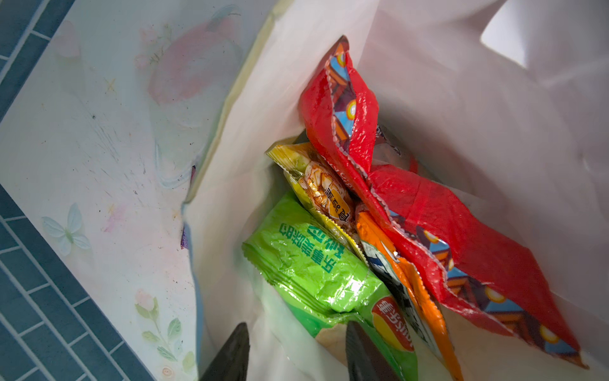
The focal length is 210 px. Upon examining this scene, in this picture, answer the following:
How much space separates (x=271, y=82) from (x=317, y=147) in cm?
5.7

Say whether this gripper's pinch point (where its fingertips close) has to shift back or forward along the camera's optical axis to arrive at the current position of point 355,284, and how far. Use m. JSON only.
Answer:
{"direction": "forward", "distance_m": 0.059}

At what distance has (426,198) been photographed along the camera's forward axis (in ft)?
0.440

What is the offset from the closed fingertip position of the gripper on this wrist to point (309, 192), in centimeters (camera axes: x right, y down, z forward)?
(0.9, -5.9, 3.7)

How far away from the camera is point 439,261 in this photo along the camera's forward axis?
0.128 meters

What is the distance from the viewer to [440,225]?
5.13 inches

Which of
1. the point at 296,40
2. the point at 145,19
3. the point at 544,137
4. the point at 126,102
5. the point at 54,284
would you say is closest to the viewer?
the point at 296,40

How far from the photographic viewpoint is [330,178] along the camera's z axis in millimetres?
135

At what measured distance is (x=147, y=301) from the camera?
1.409ft

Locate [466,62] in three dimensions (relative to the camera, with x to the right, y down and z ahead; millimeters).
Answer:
(78, -63, 98)

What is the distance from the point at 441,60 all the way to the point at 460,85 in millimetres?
16

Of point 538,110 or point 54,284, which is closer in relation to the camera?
point 538,110

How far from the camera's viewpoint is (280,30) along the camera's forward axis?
65mm

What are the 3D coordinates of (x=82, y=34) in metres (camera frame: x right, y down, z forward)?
(-0.343, -0.262, 0.345)

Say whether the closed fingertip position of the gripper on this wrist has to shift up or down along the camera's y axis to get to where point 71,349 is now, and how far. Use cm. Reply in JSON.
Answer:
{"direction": "down", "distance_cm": 21.4}

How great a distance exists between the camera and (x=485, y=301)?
124 mm

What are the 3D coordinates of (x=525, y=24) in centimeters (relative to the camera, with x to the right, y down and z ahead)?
(7.8, -5.8, 7.3)

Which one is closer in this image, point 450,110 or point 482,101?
point 482,101

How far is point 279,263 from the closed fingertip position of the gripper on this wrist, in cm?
5.0

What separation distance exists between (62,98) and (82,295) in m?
0.394

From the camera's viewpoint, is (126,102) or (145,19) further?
(126,102)

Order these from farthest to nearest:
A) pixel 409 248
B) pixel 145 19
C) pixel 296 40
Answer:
pixel 145 19
pixel 409 248
pixel 296 40

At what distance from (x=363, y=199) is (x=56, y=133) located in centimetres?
55.7

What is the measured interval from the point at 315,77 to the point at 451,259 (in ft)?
0.411

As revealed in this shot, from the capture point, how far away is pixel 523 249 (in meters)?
0.131

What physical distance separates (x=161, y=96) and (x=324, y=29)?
36.0 cm

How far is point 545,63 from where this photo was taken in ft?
0.252
